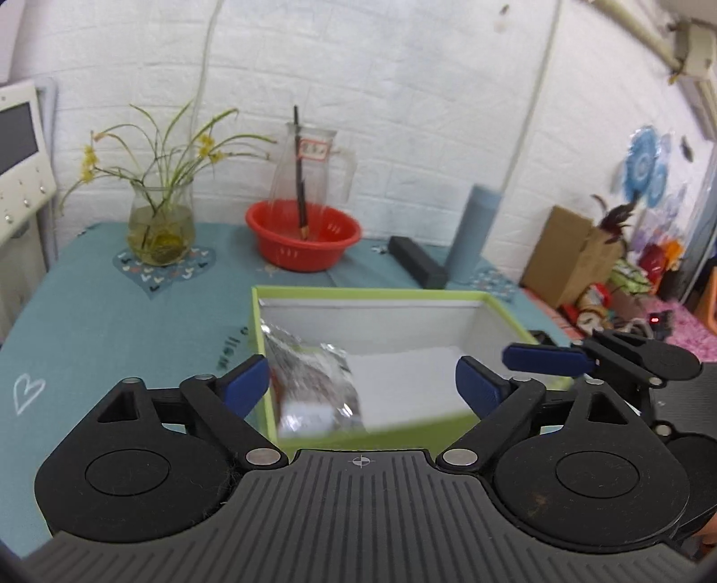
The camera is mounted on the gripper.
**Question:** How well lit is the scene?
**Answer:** The scene is brightly and fairly evenly lit.

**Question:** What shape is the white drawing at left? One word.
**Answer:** Heart

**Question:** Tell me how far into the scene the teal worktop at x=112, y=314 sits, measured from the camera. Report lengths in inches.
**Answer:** It's about 12.3 inches away.

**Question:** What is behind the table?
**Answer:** A white-painted brick wall is behind the table.

